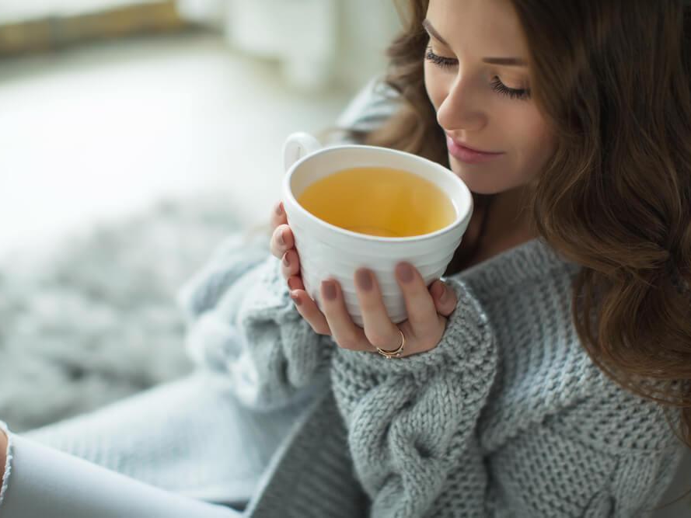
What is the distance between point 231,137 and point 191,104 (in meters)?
0.22

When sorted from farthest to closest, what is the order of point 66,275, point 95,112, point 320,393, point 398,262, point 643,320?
point 95,112, point 66,275, point 320,393, point 643,320, point 398,262

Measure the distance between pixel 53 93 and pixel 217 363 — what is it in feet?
5.02

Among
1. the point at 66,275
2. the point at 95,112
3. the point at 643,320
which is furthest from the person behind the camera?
the point at 95,112

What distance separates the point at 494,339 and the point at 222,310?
401mm

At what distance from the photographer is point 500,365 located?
85 centimetres

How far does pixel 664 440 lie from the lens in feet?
2.48

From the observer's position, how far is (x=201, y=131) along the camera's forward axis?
2.11 meters

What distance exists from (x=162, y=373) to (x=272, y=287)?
56 centimetres

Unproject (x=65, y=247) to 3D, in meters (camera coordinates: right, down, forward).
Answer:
(-0.56, -0.02, 1.51)

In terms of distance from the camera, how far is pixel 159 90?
2278 millimetres

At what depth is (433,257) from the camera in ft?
1.93

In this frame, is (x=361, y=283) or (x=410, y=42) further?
(x=410, y=42)

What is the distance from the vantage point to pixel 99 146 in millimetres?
2009

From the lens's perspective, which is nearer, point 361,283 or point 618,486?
point 361,283

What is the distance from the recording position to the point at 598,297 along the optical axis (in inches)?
30.4

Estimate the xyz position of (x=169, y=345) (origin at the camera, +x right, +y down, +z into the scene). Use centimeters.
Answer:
(-32, 16, 137)

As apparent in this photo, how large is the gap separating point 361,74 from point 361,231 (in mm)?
1570

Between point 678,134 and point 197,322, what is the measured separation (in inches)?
26.1

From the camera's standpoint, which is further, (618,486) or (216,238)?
(216,238)

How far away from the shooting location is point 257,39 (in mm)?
2281

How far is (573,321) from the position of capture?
781 millimetres

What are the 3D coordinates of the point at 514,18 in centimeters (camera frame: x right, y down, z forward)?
(14, -20, 63)
